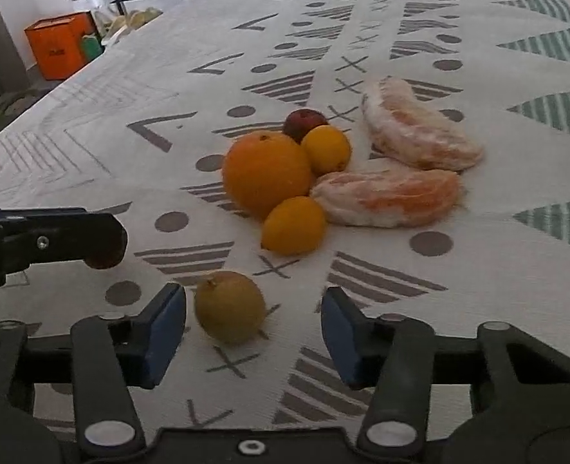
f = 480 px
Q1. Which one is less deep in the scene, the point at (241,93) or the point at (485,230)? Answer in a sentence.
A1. That's the point at (485,230).

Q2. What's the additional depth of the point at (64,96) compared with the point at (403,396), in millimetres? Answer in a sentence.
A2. That's about 312 millimeters.

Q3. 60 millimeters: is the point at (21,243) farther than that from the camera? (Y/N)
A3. Y

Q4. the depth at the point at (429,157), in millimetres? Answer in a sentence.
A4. That's 219 millimeters.

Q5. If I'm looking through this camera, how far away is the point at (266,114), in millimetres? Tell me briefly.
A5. Roughly 290 millimeters from the viewpoint.

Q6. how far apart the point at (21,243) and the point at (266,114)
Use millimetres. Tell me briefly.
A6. About 186 millimeters, straight-line.

